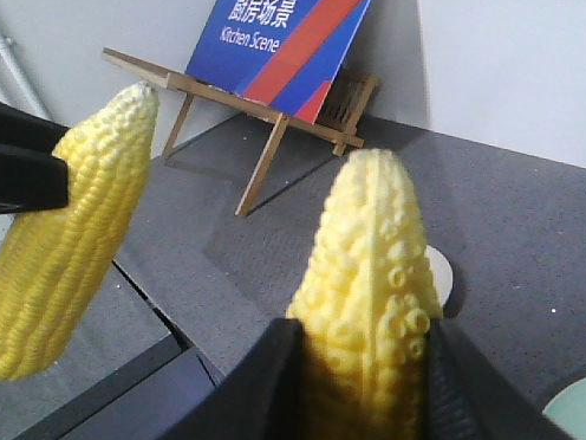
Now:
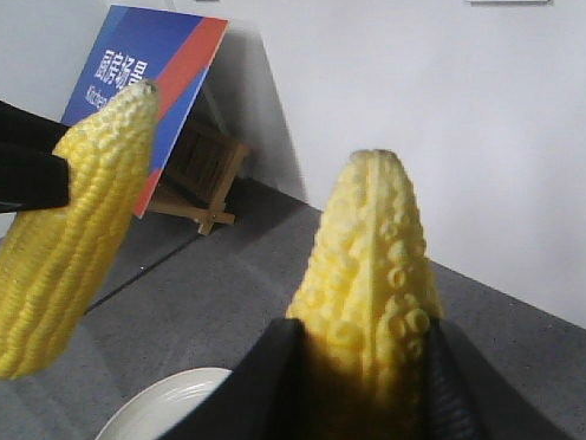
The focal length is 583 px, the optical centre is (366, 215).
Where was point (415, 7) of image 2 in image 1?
out of view
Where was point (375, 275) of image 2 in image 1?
moved
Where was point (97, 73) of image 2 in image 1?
[231, 16]
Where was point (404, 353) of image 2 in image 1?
moved
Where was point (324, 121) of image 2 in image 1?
[468, 42]
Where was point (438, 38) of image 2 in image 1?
out of view
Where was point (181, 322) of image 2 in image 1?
hidden
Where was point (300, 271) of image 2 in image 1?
[440, 179]
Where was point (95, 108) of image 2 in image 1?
[235, 45]
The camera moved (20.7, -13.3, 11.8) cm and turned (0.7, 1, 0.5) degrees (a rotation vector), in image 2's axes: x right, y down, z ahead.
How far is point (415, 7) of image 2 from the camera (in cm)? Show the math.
In image 1: out of view, so can't triangulate
Estimated depth ~ 58.1 cm
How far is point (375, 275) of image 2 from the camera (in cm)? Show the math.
In image 1: it moved, so can't triangulate
Estimated depth ~ 10.8 cm
